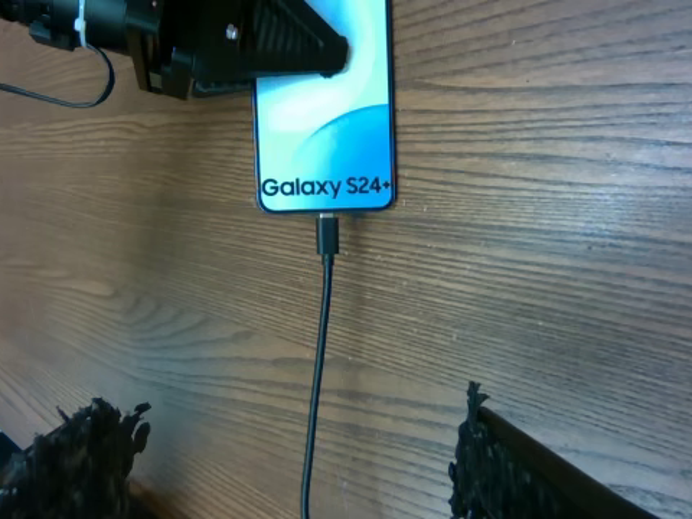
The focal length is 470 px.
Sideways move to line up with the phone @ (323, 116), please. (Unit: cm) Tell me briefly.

Laterally, the phone @ (323, 116) lies away from the gripper tips by 1.2 centimetres to the right.

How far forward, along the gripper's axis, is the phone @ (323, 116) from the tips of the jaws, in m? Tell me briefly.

Looking down the gripper's axis, the fingertips are behind the phone @ (323, 116) by 0.192 metres.

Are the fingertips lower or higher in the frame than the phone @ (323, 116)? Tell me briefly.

In the frame, the fingertips appear lower than the phone @ (323, 116).

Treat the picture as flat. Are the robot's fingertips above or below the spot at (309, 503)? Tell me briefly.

The robot's fingertips appear above the spot at (309, 503) in the picture.

